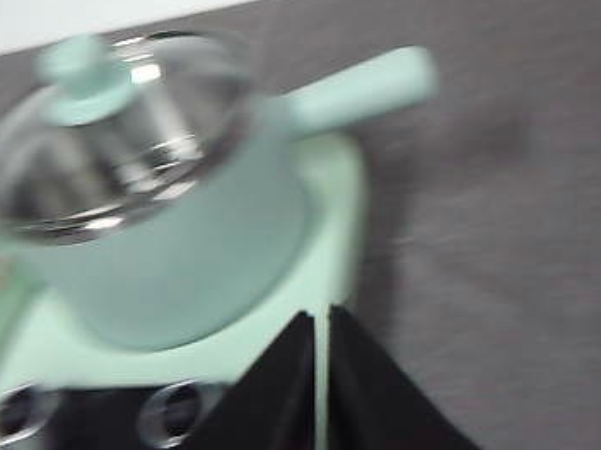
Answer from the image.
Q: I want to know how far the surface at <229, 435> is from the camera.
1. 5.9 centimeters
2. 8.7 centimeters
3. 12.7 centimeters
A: 2.
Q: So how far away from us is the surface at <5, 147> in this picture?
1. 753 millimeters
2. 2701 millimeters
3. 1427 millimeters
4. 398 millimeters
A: 4.
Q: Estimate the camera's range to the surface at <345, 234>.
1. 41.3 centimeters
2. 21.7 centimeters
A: 1.
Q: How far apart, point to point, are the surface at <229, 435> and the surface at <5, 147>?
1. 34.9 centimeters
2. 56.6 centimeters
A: 1.
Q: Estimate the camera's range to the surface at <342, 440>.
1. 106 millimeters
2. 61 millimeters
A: 1.
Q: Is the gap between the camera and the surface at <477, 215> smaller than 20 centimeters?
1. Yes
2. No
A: 2.
